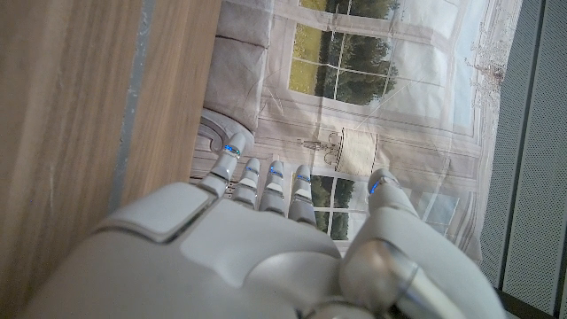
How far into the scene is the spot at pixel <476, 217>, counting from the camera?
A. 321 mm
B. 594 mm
B. 594 mm
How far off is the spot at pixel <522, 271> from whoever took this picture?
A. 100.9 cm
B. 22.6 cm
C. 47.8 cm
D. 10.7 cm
A. 100.9 cm
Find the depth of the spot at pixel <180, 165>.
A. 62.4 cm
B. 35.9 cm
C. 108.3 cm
B. 35.9 cm
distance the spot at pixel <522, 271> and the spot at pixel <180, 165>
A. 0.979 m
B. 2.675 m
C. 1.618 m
C. 1.618 m
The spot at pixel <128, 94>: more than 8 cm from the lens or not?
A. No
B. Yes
B. Yes
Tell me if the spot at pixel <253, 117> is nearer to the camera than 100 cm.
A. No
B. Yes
B. Yes
